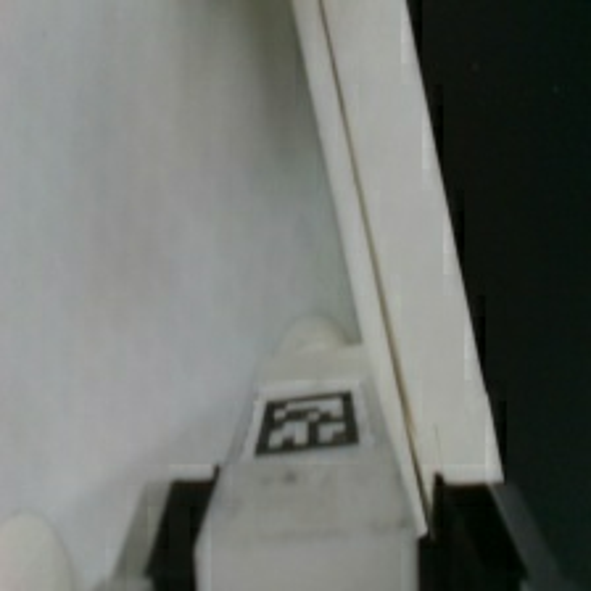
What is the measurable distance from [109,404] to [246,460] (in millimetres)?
100

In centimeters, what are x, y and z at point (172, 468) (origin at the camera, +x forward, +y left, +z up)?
(14.9, 4.5, -3.6)

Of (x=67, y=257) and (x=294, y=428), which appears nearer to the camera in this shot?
(x=294, y=428)

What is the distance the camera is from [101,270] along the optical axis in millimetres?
144

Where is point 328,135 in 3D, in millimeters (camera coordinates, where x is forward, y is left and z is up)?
(113, -8, 24)

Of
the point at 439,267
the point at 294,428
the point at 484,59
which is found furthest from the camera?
the point at 484,59

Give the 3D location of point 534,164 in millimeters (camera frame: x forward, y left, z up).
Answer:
(138, -77, 23)

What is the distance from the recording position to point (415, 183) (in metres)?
0.11

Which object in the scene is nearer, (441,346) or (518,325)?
(441,346)

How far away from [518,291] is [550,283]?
1.1cm

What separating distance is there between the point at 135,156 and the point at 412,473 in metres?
0.10

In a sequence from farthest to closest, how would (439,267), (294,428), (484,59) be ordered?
1. (484,59)
2. (439,267)
3. (294,428)

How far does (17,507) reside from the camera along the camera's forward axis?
15.2 cm

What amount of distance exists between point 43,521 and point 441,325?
0.14 m

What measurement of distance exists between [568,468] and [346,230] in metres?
0.10

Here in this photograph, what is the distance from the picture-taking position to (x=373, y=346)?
0.12 metres

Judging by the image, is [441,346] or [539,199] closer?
[441,346]

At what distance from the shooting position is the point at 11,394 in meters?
0.15

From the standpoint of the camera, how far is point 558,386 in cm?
14.4

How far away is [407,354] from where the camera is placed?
0.384 feet

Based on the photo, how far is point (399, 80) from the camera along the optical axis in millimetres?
111

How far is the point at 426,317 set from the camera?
0.380 ft

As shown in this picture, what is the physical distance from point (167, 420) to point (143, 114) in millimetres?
60
